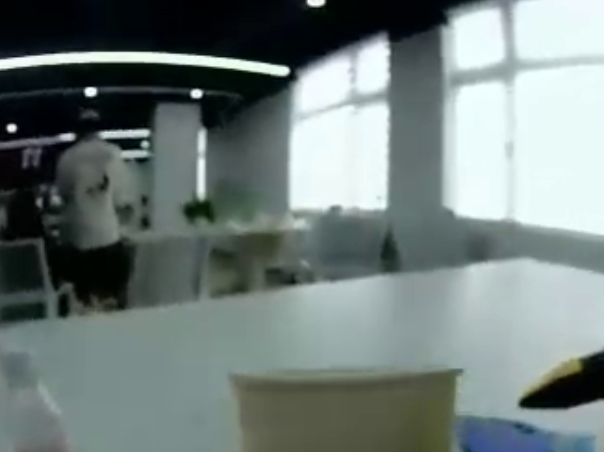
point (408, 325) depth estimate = 81 centimeters
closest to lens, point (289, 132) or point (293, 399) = point (293, 399)
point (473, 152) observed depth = 269 centimeters
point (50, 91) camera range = 411 centimeters
